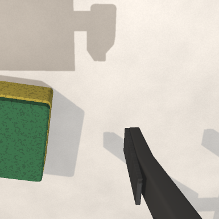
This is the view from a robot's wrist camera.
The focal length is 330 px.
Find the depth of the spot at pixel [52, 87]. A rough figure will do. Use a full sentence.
In this image, the depth of the spot at pixel [52, 87] is roughly 9 inches.
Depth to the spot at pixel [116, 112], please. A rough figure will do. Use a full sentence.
Looking through the camera, the spot at pixel [116, 112] is about 9 inches away.
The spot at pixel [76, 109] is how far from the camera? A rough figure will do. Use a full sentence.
The camera depth at the spot at pixel [76, 109] is 9 inches.
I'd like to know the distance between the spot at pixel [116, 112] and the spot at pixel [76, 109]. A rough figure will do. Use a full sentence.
The actual distance between the spot at pixel [116, 112] and the spot at pixel [76, 109] is close to 1 inch.
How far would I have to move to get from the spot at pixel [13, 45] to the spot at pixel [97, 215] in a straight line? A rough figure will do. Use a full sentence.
Taking depth into account, the spot at pixel [13, 45] and the spot at pixel [97, 215] are 6 inches apart.
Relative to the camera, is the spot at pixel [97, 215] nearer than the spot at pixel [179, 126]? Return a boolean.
false
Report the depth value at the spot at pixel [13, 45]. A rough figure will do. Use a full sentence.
Measured from the camera, the spot at pixel [13, 45] is 8 inches away.
